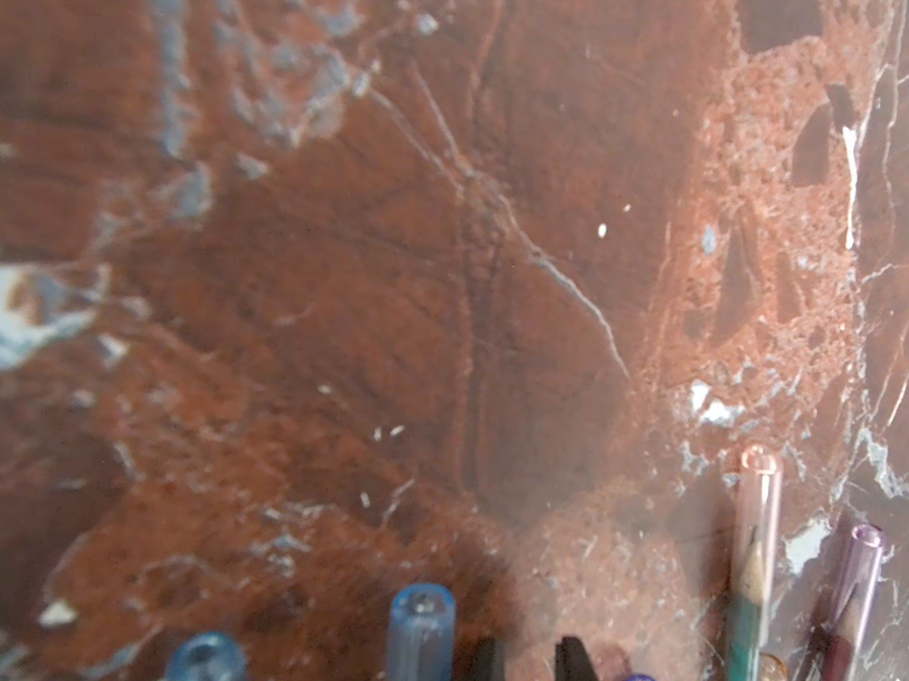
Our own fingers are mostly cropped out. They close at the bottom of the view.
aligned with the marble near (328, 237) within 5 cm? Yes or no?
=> No.
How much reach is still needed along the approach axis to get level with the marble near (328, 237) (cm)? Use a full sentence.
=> Along where the gripper points, the separation between its tips and the marble near (328, 237) is 0.5 cm.
